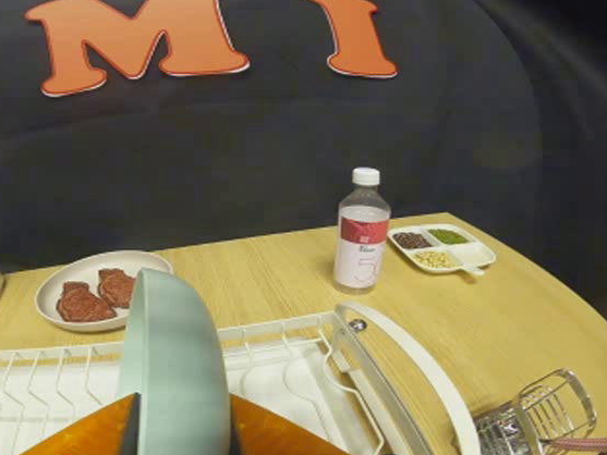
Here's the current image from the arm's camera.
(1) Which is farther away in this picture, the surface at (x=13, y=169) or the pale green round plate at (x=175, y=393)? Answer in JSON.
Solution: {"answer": "surface at (x=13, y=169)"}
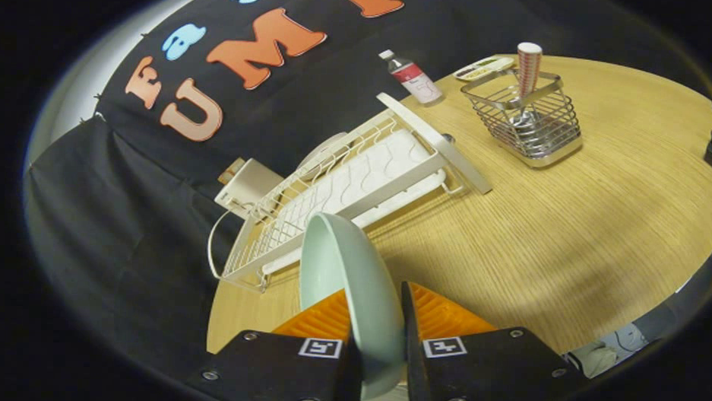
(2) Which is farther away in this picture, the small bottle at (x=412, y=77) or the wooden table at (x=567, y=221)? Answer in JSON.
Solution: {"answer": "small bottle"}
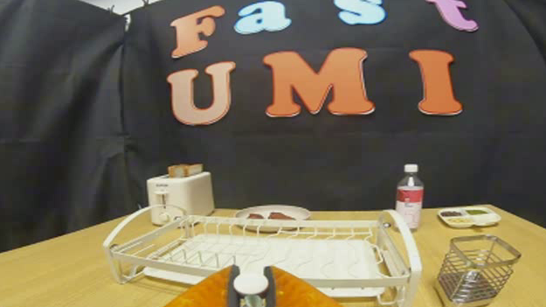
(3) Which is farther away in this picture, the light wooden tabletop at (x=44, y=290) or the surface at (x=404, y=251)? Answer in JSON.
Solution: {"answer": "surface at (x=404, y=251)"}
